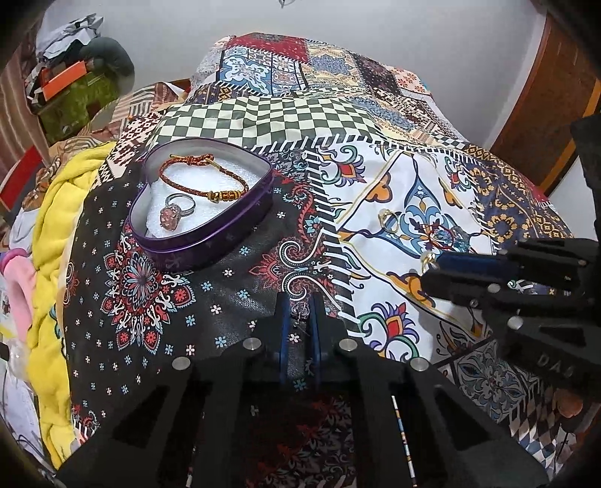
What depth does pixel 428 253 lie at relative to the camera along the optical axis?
0.537 ft

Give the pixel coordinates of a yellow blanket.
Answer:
(49, 240)

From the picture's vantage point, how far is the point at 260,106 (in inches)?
9.59

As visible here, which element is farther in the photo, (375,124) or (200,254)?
(375,124)

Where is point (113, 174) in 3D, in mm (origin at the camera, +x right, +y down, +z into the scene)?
(-189, -68, 168)

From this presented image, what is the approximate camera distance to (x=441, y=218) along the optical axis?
0.633ft

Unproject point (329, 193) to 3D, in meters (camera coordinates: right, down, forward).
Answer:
(0.023, -0.039, 0.186)

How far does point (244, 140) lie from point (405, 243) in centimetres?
17.6

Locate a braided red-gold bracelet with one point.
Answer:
(203, 180)

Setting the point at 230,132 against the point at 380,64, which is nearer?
the point at 230,132

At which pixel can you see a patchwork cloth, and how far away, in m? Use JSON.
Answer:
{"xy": [271, 116], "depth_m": 0.224}

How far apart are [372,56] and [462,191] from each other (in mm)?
1424

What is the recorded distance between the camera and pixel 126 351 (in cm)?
10.9

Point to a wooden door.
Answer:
[544,98]

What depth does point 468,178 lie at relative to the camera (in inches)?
8.65

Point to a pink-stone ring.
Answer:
(174, 211)

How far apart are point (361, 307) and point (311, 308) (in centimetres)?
3.7

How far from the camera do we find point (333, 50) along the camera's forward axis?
0.540m

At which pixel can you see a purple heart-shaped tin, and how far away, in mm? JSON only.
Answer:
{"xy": [210, 240], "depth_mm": 124}

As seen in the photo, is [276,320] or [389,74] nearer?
[276,320]

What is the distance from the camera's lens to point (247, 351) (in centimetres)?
7.4

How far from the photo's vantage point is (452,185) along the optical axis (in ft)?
0.691

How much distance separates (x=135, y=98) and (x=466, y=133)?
2392mm
